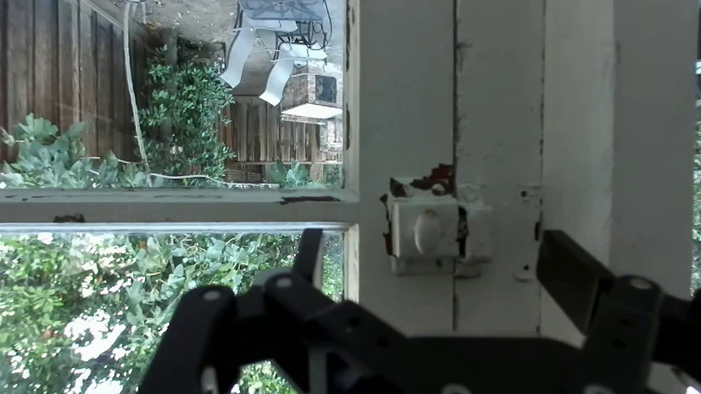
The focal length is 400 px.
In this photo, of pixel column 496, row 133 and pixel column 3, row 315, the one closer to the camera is pixel column 496, row 133.
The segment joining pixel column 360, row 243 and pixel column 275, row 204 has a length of 0.046 m.
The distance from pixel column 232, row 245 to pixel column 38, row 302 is 1.554 m.
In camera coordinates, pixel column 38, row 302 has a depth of 3.069 m.
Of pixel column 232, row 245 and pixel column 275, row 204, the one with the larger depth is pixel column 232, row 245.
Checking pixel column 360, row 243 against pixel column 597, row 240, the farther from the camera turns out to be pixel column 360, row 243.
